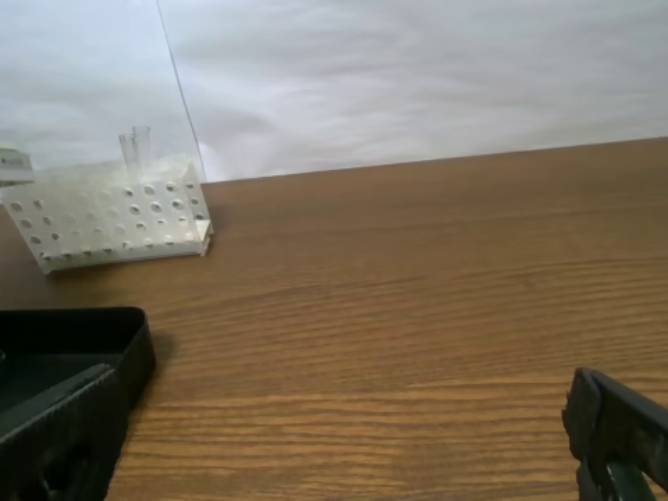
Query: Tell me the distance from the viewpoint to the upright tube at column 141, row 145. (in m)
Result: ~0.610 m.
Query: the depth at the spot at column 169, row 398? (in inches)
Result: ~12.7 in.
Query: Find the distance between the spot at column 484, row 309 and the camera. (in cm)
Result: ~35.9 cm.
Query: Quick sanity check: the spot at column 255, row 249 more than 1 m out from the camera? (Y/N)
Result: N.
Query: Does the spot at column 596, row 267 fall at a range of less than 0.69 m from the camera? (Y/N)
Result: Y.
